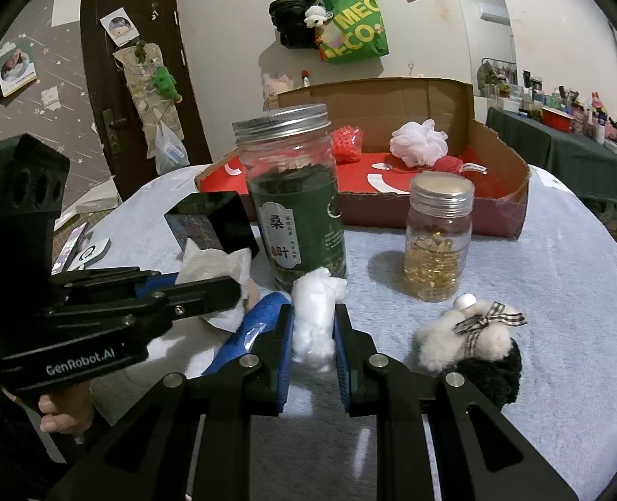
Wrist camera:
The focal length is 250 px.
farther target (the surface at (498, 183), the fluffy white-and-black plush) = the surface at (498, 183)
the surface at (306, 165) vs the white pouf seen at (419, 142) nearer camera = the surface at (306, 165)
depth reading for the surface at (371, 321) = 5.9 in
the surface at (464, 324) camera depth = 4.4 in
the surface at (454, 220) / the white cotton wad seen at (316, 314) distance = 3.5 in
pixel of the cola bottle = no cola bottle visible
